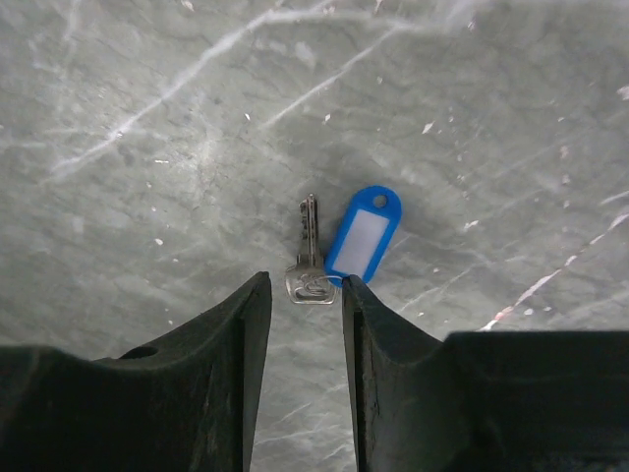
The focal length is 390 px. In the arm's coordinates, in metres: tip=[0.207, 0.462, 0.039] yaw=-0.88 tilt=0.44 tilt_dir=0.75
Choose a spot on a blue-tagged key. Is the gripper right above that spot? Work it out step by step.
Blue-tagged key: pixel (371, 216)
Spot straight below the gripper: (316, 250)
Gap right in the image: about 0.023 m
Gap up in the image: about 0.016 m
Image right, in the arm's axes = (cos(yaw), sin(yaw)) = (cos(-0.88), sin(-0.88)) = (0.637, -0.771)
Image up, in the arm's axes = (-sin(yaw), cos(yaw)) = (0.771, 0.637)
Move = gap right * image right + gap up * image up = 0.023 * (0.637, -0.771) + 0.016 * (0.771, 0.637) = (0.027, -0.008) m
Target = tip + move = (0.207, 0.462) + (0.027, -0.008) = (0.234, 0.454) m
Length of the move = sqrt(0.027^2 + (-0.008)^2) = 0.028 m
Lined up (within 0.02 m)? 0.028 >= 0.02, so no
